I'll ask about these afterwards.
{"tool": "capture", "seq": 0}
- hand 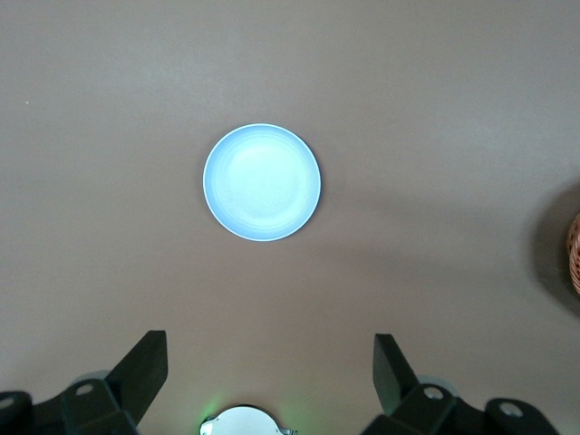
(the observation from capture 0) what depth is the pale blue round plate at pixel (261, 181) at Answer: 61.4 centimeters
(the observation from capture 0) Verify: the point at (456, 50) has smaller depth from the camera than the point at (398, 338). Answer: Yes
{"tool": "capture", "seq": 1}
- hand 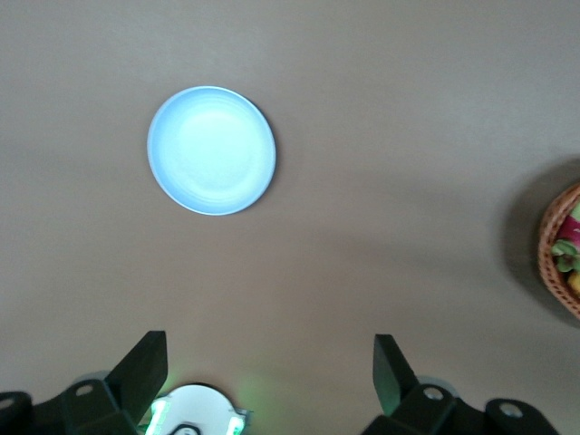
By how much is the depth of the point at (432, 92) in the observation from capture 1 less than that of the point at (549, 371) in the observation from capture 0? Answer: 15.6 centimeters
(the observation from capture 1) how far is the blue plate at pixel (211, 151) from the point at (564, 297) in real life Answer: 60.9 centimeters
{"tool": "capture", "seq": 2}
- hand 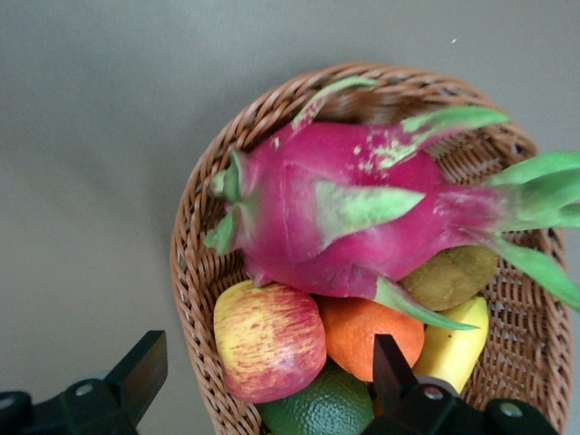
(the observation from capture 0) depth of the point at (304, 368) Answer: 70.2 centimeters
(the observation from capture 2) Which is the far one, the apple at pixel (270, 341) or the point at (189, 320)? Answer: The point at (189, 320)
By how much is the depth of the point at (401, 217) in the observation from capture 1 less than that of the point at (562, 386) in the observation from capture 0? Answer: 10.4 centimeters
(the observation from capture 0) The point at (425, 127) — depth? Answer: 58.7 centimeters
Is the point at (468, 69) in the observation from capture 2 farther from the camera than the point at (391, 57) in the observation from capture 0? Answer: No
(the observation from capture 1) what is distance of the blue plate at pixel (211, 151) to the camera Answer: 56.6 centimeters
